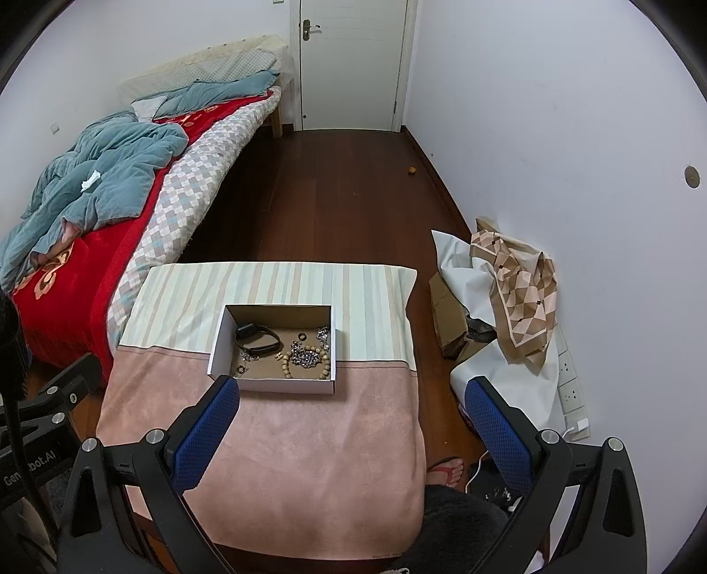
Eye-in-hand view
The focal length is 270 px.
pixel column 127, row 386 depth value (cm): 36.6
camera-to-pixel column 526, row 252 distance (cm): 76.2
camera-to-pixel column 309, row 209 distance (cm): 137.3
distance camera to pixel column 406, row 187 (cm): 155.2
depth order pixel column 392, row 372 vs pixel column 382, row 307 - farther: pixel column 382, row 307
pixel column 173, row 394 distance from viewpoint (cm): 37.9
